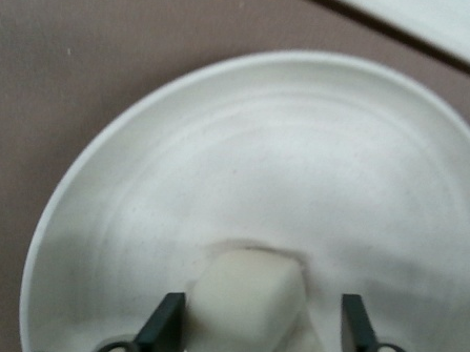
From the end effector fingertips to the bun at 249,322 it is 2.7 centimeters.
